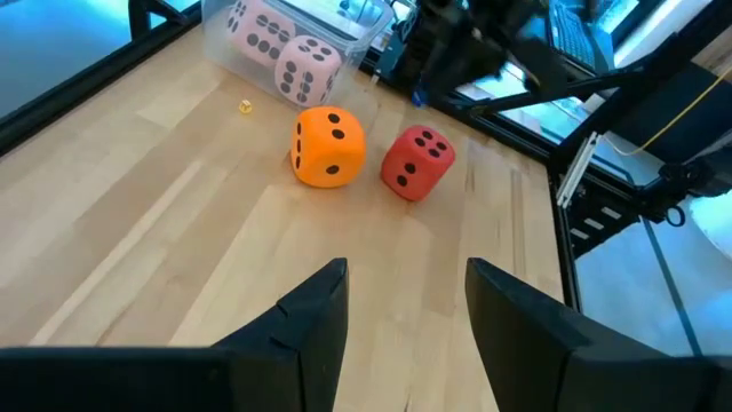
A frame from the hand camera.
1. At which pixel can you see any orange soft cube die, and how far away, in inches? It may not be in the frame, in which case answer NOT_FOUND.
[328, 145], 18 inches
